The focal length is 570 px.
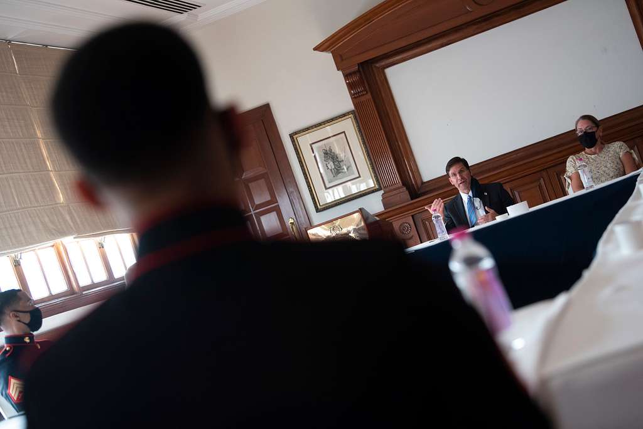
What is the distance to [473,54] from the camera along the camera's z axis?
567 centimetres

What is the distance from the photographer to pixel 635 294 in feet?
3.24

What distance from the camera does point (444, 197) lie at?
18.1ft

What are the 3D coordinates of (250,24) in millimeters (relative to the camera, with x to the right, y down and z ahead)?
(-758, -2044, 6148)

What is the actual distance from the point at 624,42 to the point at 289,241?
594cm

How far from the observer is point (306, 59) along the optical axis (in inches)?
236

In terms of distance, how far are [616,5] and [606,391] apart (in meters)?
5.74

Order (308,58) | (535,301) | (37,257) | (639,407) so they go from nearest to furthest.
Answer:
(639,407) < (535,301) < (37,257) < (308,58)

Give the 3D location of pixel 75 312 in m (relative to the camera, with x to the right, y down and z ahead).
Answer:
(-2.17, 0.86, 5.04)

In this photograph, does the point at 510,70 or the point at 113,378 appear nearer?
the point at 113,378

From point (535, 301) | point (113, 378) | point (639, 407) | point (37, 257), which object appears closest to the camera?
point (113, 378)

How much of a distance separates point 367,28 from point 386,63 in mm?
466

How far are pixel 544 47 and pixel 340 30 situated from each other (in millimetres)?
2016

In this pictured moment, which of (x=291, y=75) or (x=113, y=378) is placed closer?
(x=113, y=378)

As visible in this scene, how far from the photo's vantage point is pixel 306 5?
6008 mm

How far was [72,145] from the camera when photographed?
0.60 meters

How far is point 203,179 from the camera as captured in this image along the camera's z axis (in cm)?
61

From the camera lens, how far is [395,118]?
5809mm

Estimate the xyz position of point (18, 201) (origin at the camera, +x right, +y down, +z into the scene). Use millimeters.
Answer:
(-2554, -109, 4832)

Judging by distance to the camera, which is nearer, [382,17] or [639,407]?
[639,407]

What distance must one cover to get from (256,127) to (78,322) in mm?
5572

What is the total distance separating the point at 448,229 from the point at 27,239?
3.47m

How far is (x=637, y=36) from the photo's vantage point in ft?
17.9
